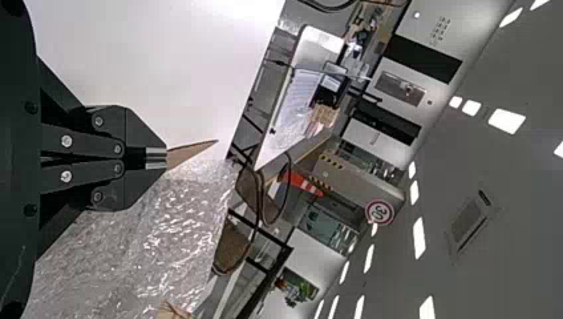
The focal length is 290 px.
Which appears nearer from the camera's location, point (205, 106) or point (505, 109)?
point (205, 106)

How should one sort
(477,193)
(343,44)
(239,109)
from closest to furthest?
(239,109) → (343,44) → (477,193)

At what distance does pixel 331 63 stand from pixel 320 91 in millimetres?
202

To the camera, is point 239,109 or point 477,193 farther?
point 477,193

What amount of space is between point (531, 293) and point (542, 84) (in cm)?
314.0

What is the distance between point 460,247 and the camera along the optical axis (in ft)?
11.934

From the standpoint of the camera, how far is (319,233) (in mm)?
10672

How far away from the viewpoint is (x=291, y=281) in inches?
348.55

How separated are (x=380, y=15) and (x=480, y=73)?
4.441 metres

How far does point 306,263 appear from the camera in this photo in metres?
9.553

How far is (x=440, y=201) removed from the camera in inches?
204.87

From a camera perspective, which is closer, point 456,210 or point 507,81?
point 456,210

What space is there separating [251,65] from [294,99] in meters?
0.647

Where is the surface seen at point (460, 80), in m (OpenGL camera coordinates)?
(5.492, 2.407, -8.783)

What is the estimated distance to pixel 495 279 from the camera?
2.714 metres

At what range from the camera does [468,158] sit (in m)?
5.015

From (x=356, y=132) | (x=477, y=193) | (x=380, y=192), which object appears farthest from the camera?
(x=356, y=132)

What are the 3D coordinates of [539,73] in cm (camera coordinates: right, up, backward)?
(378.1, 124.3, -417.6)

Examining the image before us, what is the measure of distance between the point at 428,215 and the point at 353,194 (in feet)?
9.340

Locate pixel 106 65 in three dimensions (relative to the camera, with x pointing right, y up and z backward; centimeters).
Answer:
(-17.7, 9.4, -28.9)

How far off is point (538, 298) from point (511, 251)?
0.616 metres

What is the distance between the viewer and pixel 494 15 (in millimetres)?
8081

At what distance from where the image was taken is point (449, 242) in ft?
13.129
